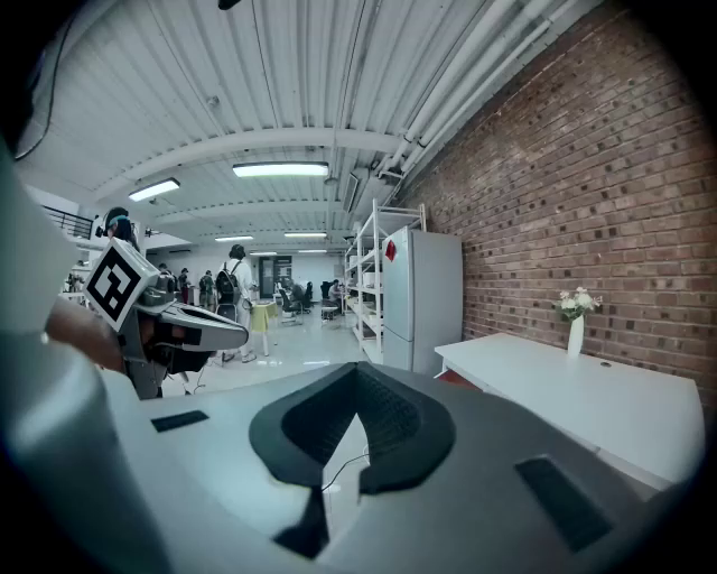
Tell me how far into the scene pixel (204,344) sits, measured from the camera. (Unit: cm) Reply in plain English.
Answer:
The range from the camera to pixel (204,344) is 15.4 cm.
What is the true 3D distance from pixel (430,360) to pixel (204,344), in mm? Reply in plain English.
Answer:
Pixel (430,360) and pixel (204,344) are 1451 mm apart.
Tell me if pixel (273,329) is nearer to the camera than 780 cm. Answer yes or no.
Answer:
Yes
